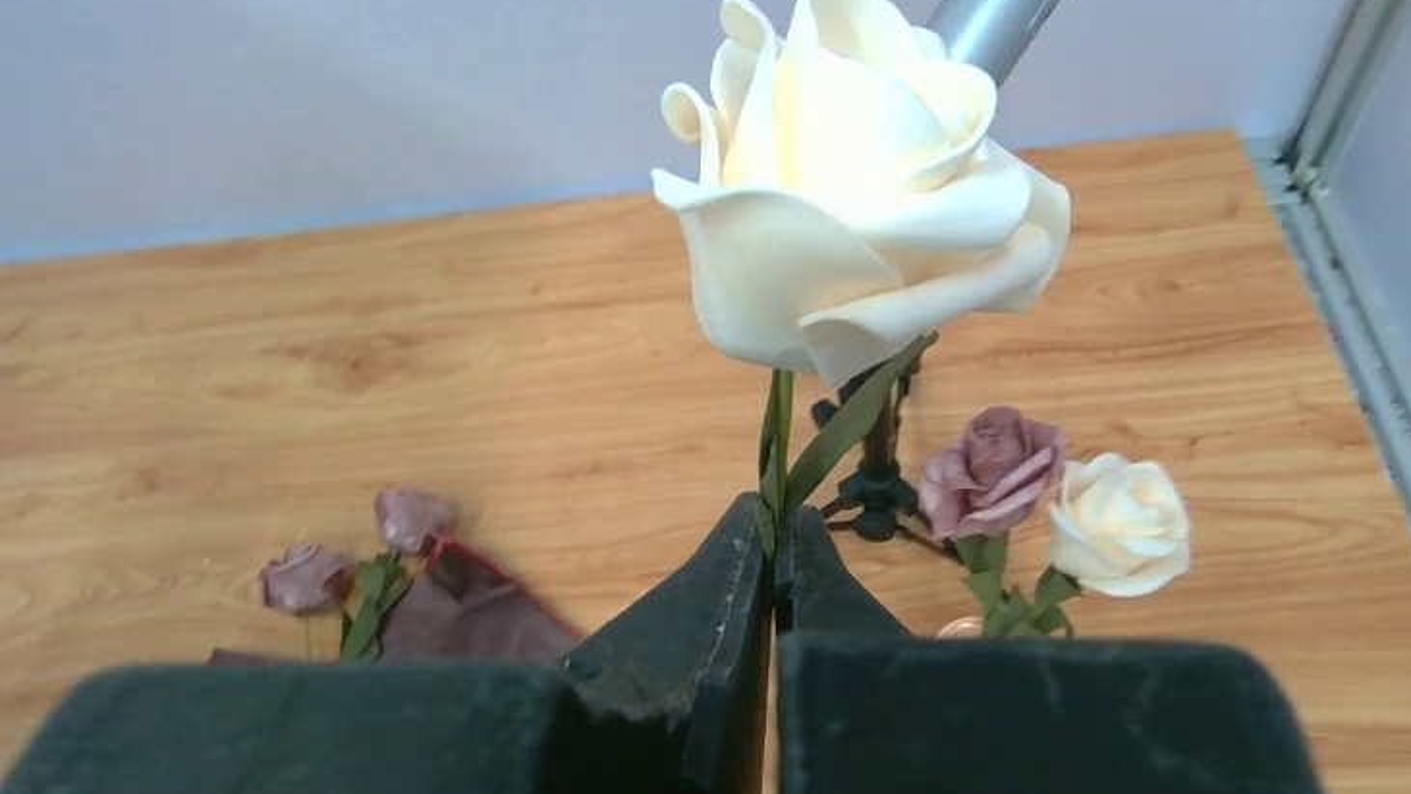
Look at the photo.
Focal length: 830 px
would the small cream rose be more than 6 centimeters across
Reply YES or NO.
NO
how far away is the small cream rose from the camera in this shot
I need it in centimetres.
24.8 centimeters
